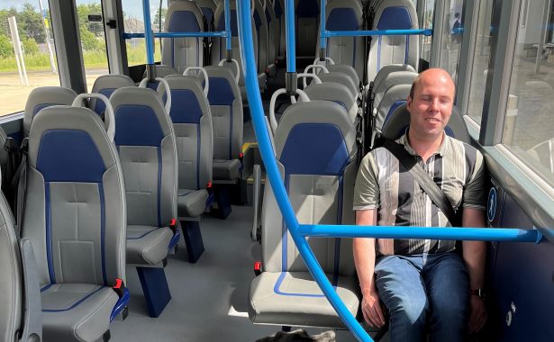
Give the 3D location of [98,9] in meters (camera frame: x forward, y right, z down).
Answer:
(5.05, -1.91, -1.73)

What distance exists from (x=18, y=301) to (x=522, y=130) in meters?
2.18

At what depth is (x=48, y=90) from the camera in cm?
325

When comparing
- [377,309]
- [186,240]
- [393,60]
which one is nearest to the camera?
[377,309]

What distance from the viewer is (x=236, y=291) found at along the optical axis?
9.02ft

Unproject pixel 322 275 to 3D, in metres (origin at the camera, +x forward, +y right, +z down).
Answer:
(1.13, 0.11, 0.25)

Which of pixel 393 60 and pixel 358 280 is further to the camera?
pixel 393 60

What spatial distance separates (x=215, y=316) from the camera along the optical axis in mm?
2504

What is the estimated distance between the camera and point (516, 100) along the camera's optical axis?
213 cm

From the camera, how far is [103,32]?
5168 millimetres

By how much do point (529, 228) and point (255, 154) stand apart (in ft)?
6.26

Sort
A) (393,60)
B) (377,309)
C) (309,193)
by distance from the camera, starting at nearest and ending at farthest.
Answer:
(377,309) → (309,193) → (393,60)

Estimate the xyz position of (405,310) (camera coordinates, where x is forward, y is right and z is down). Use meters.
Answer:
(1.61, 0.44, 0.48)

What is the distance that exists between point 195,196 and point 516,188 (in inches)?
77.1

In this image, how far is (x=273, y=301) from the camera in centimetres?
184

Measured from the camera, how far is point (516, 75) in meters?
2.06

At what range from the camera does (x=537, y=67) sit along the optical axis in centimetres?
228

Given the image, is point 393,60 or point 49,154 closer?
point 49,154

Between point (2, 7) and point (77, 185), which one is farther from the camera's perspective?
point (2, 7)

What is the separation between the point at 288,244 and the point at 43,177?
1109 millimetres

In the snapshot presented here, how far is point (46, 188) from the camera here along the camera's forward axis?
2053mm

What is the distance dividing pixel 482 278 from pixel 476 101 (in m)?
1.62

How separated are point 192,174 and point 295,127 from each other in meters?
1.39
